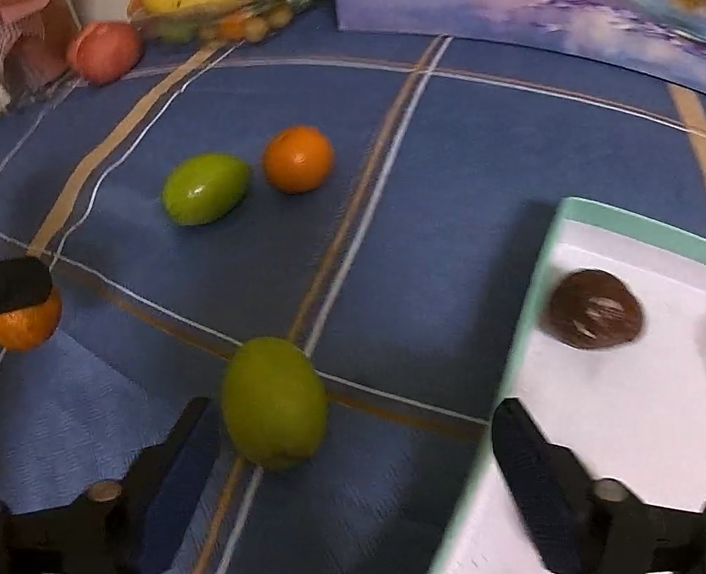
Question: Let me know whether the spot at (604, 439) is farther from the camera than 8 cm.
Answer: Yes

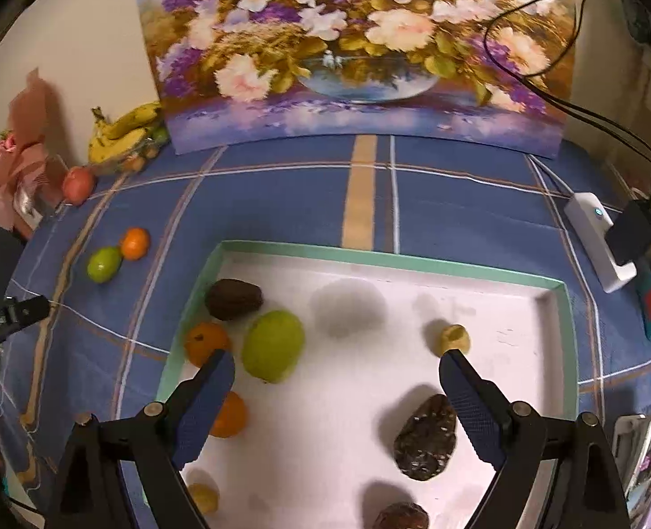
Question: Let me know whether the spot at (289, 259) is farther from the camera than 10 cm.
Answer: Yes

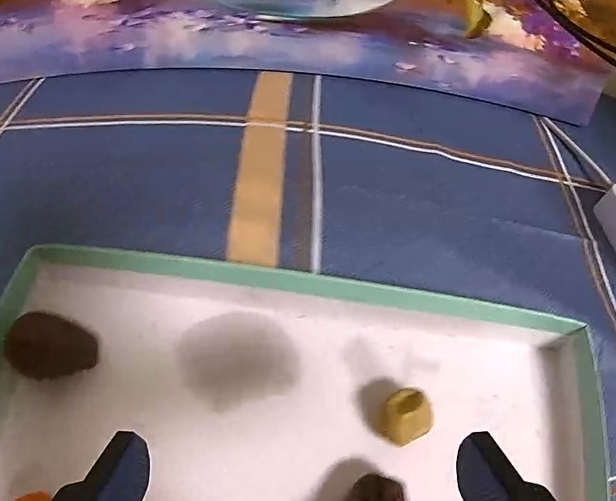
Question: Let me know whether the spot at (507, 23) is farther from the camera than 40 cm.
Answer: No

